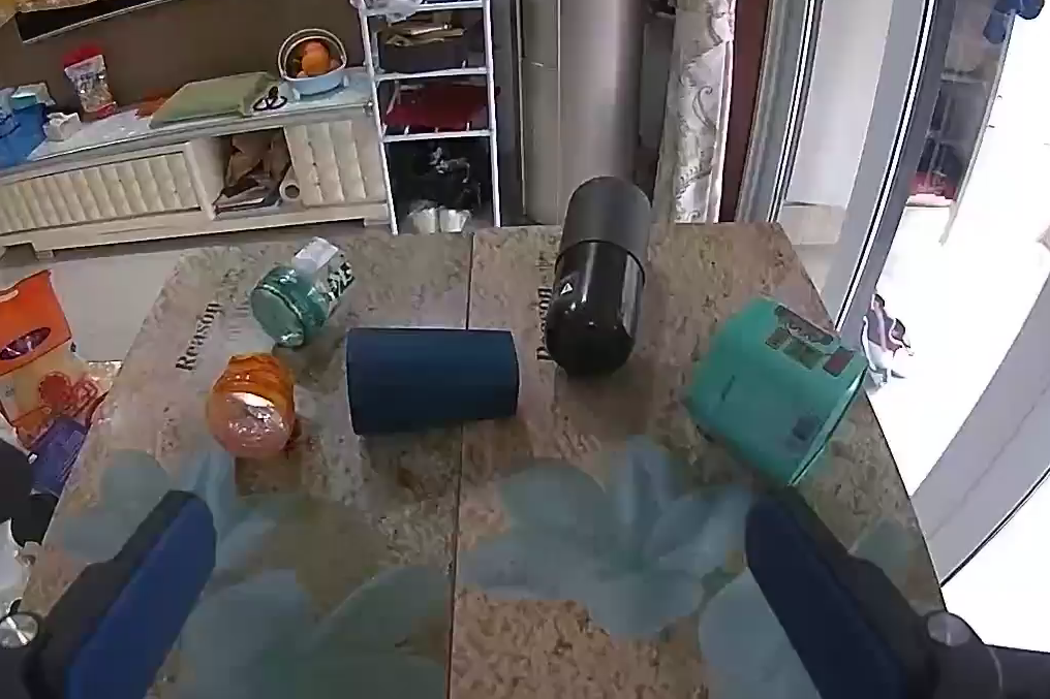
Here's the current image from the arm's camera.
Query: If the teal tin at pixel (773,384) were pushed to the right in the image, would it end up nearer the photo's centre?
Result: no
Query: Taking x to grow rightward, would the offset dx = x_centre - x_object for the teal tin at pixel (773,384) be positive or negative?
Result: negative
